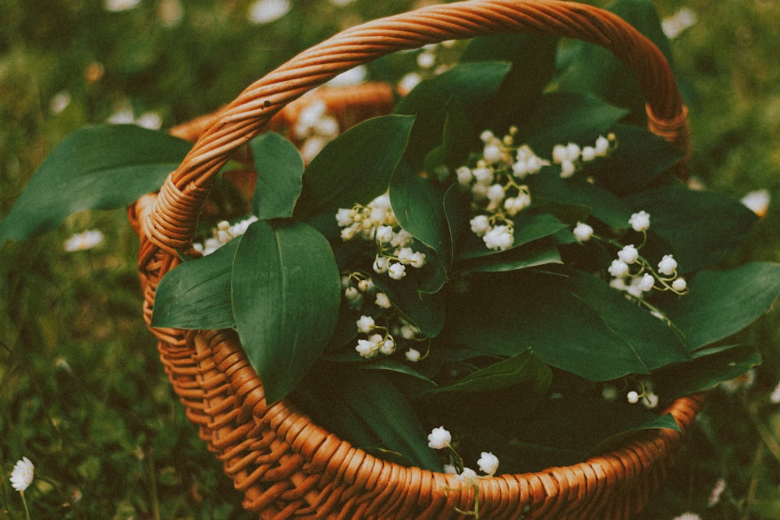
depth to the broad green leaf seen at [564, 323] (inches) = 16.7
